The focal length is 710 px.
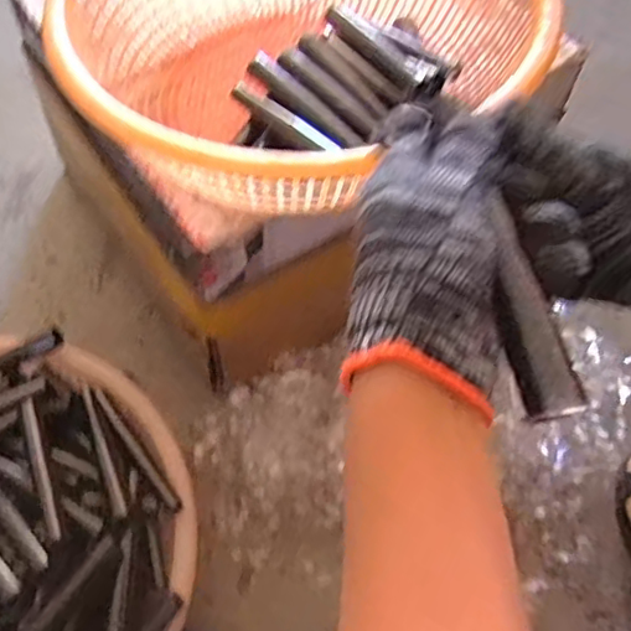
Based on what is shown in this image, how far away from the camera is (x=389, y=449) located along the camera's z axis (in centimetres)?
24.8

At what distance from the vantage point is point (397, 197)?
0.287 meters

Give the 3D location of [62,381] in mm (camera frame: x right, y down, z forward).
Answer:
(-266, 69, 721)

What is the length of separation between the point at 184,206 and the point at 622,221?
36.6 cm

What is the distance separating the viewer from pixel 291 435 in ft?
2.430

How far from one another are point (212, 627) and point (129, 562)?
0.434ft

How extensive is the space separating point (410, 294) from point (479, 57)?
0.500 meters

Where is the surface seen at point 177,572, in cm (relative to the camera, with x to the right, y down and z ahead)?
(-11.8, 21.8, 60.5)

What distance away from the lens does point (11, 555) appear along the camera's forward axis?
0.575 metres

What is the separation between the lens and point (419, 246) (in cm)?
26.6

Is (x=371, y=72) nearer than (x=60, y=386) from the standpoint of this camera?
Yes

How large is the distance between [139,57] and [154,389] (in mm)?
390

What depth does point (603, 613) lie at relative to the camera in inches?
29.14

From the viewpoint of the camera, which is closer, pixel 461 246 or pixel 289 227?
pixel 461 246

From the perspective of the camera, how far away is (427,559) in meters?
0.237

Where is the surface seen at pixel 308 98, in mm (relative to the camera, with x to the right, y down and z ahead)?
(-7, -193, 620)

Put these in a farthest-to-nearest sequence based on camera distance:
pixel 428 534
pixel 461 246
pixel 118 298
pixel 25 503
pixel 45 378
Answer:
1. pixel 118 298
2. pixel 45 378
3. pixel 25 503
4. pixel 461 246
5. pixel 428 534

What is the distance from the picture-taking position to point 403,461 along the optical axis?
0.248m

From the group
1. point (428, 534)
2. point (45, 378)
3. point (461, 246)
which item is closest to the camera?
point (428, 534)

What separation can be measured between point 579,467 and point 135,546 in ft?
1.541

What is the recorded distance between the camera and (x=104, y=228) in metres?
0.945

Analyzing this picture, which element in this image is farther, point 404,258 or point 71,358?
point 71,358

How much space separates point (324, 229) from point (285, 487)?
0.894 ft
